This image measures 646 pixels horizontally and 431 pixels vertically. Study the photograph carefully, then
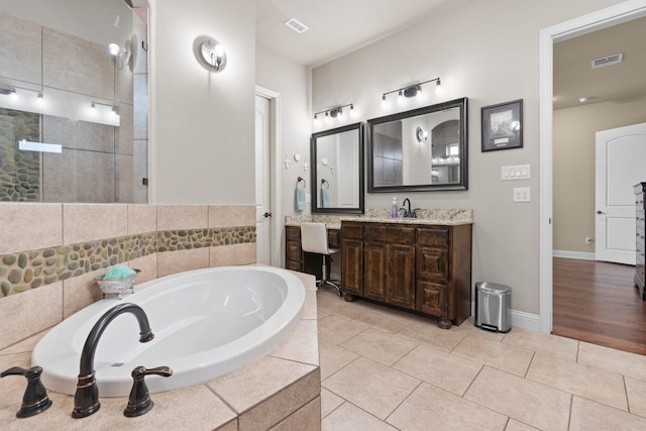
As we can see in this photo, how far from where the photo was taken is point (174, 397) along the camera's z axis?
65 centimetres

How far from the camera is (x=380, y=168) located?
3.19m

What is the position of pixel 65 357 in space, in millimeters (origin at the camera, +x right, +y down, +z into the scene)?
(-664, 367, 748)

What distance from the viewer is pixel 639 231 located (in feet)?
10.2

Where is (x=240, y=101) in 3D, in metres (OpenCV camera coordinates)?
(-0.60, -0.83, 2.11)

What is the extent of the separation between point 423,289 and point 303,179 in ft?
6.79

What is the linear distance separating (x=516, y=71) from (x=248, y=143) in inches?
85.9

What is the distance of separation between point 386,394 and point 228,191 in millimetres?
1577

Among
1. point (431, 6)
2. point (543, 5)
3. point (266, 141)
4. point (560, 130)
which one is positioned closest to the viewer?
point (543, 5)

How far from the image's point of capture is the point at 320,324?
7.82 ft

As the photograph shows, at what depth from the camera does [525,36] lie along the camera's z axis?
7.43ft

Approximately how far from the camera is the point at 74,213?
3.73 ft

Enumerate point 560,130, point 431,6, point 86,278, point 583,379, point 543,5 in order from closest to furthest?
1. point 86,278
2. point 583,379
3. point 543,5
4. point 431,6
5. point 560,130

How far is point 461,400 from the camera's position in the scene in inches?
56.4

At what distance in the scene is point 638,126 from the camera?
167 inches

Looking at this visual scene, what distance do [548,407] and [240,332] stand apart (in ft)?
5.09

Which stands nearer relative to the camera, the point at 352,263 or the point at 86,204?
the point at 86,204

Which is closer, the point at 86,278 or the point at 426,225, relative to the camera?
the point at 86,278

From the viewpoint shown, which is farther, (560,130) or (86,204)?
(560,130)

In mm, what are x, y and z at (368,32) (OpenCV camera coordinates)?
(485, -1928, 3064)

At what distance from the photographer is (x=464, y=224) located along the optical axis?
7.84 feet

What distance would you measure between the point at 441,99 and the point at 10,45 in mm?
2905

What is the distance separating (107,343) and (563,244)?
6.49 metres
